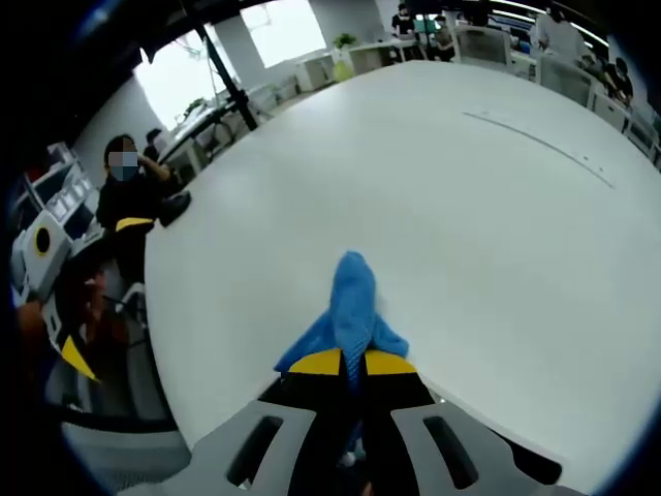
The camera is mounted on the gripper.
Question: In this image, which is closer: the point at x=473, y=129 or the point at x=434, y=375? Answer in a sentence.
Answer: Between the point at x=473, y=129 and the point at x=434, y=375, the lens is nearest to the point at x=434, y=375.

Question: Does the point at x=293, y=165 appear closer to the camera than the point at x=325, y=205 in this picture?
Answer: no

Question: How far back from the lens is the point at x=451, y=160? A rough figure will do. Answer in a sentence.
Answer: Along the camera's viewing axis, the point at x=451, y=160 is 214mm out.

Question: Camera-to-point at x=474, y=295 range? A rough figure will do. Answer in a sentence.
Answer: From where the picture was taken, the point at x=474, y=295 is about 132mm away.

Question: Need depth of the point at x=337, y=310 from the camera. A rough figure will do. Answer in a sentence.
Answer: The point at x=337, y=310 has a depth from the camera of 117mm.

